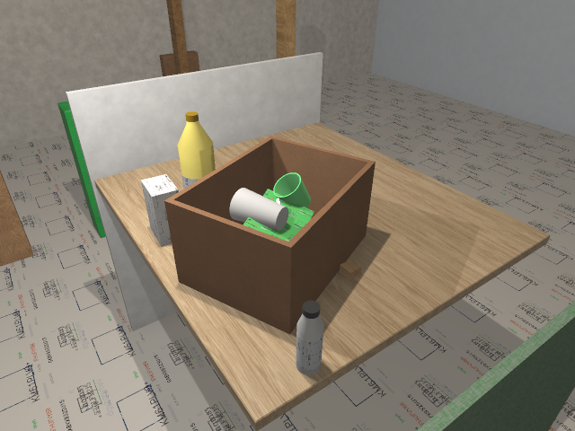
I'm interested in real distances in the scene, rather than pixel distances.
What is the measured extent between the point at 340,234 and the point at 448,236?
0.371 meters

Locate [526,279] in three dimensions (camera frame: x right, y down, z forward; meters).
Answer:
(1.167, 0.313, 2.072)

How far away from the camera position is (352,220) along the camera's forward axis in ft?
3.289

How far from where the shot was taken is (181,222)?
87.0cm

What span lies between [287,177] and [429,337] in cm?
110.1

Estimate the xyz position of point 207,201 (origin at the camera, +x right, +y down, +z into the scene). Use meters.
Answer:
(-0.182, -0.032, 0.972)

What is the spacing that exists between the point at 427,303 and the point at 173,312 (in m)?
1.258

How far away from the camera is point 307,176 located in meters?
1.137

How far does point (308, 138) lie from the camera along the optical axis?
5.569ft

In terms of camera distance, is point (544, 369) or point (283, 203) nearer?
point (544, 369)

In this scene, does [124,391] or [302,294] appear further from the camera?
[124,391]

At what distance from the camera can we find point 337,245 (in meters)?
0.957

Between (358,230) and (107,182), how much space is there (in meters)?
0.838

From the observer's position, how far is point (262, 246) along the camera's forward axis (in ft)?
2.540

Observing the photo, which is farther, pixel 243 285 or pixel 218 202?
pixel 218 202

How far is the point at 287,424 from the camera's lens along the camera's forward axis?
1.447m

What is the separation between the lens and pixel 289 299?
2.642 ft

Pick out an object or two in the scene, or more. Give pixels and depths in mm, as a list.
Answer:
- box (156, 206): 1033 mm
- bottle (309, 339): 726 mm
- cup (288, 186): 1076 mm
